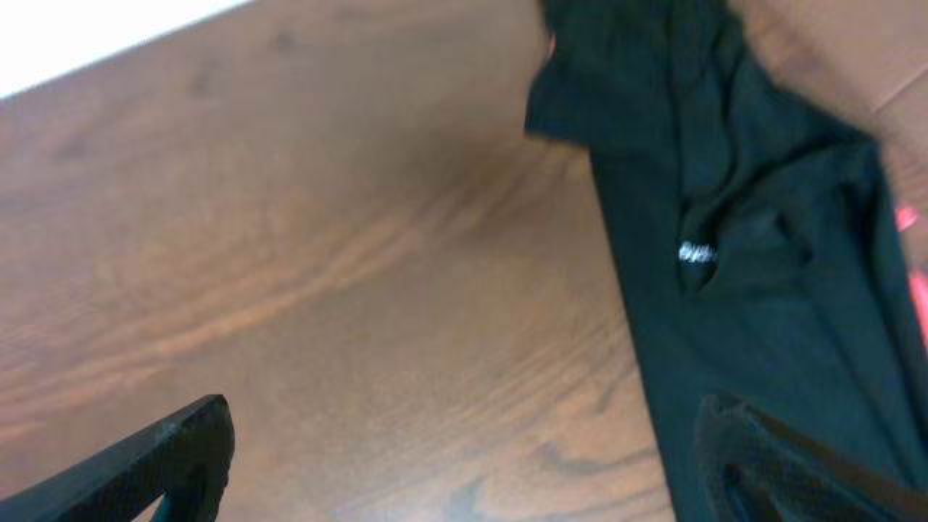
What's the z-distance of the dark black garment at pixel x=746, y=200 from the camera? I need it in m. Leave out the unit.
0.360
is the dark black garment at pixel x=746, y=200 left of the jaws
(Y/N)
N
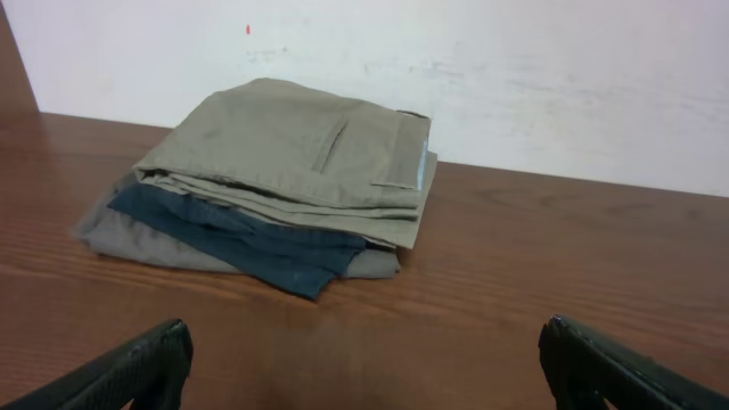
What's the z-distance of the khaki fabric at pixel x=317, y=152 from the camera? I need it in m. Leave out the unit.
0.419
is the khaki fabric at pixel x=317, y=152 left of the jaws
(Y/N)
Y
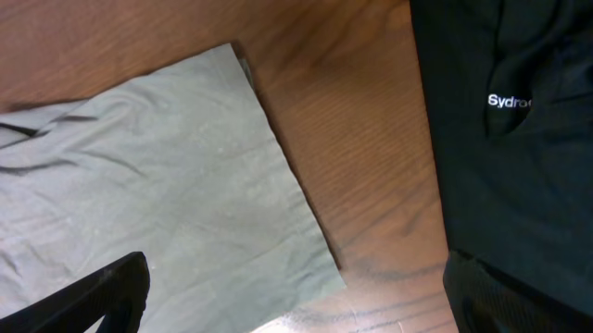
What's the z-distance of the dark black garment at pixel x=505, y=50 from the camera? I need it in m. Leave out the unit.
0.258
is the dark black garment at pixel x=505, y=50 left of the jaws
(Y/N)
N
